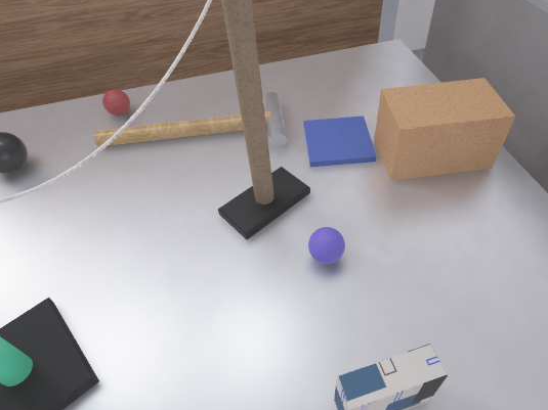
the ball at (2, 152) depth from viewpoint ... 0.59 meters
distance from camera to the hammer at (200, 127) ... 0.64 meters
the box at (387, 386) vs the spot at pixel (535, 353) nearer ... the box at (387, 386)
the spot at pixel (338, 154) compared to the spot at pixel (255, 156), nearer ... the spot at pixel (255, 156)
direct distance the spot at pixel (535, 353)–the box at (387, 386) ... 0.19 meters
